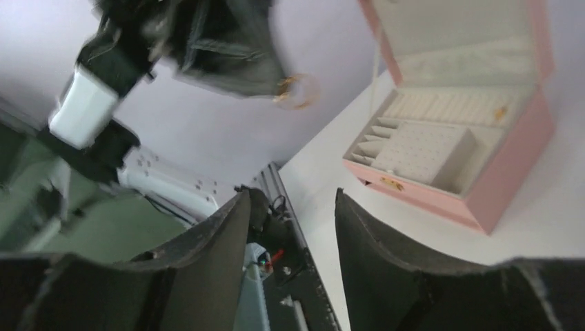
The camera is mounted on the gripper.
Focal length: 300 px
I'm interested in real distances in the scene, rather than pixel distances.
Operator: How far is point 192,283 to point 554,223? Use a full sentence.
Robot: The distance from point 192,283 to point 554,223 is 392 mm.
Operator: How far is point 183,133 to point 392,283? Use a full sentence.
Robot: The distance from point 183,133 to point 392,283 is 788 mm.
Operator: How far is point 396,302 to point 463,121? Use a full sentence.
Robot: The distance from point 396,302 to point 463,121 is 397 mm.
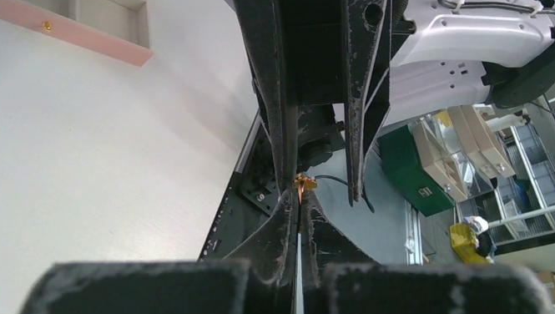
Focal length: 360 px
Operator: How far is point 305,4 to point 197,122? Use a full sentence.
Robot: The distance from point 305,4 to point 197,122 is 356 mm.
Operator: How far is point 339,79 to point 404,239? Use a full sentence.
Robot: The distance from point 339,79 to point 404,239 is 758 mm.
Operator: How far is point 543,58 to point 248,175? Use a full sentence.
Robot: The distance from point 543,58 to point 248,175 is 391 mm.
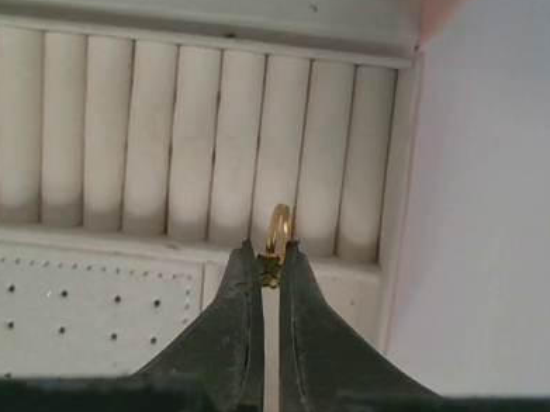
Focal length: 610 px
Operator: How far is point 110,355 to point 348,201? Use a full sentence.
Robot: The distance from point 110,355 to point 348,201 is 87 mm.
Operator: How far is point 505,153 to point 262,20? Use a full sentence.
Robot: The distance from point 505,153 to point 262,20 is 133 mm.
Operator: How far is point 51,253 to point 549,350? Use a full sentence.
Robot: The distance from point 51,253 to point 549,350 is 209 mm.
